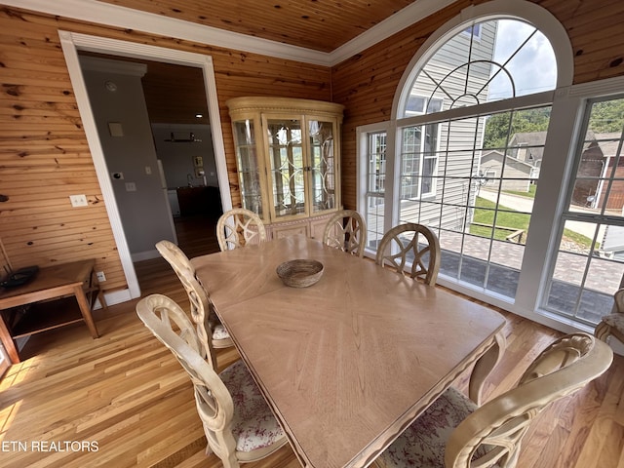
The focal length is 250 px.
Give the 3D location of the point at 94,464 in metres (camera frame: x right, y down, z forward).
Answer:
(-1.08, 1.14, 1.25)

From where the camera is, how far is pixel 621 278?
175cm

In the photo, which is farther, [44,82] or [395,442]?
[44,82]

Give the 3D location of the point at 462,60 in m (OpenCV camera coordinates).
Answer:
(1.40, -1.61, 2.34)

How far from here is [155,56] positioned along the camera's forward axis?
2486mm

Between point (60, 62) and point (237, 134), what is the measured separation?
4.97 ft

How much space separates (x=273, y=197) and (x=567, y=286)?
112 inches

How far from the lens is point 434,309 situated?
112 centimetres

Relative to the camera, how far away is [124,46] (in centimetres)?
233

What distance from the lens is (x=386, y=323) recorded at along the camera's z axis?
1042 mm

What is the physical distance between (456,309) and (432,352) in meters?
0.33

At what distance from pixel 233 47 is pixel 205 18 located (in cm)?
40

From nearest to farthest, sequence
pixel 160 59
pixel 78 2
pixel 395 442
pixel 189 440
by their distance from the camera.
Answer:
pixel 395 442 → pixel 189 440 → pixel 78 2 → pixel 160 59

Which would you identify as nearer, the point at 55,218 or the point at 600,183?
the point at 600,183

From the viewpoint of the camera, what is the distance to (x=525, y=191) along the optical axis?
213 cm

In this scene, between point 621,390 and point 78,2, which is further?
point 78,2

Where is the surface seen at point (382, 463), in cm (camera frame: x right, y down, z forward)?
(24, 76, 84)

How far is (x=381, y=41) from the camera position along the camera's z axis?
278 centimetres

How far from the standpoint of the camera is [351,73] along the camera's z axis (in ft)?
10.6

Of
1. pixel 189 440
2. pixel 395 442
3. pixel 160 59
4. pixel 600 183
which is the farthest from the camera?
pixel 160 59

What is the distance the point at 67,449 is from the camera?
133 centimetres

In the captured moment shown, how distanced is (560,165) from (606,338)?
119 centimetres

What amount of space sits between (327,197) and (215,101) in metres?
1.72
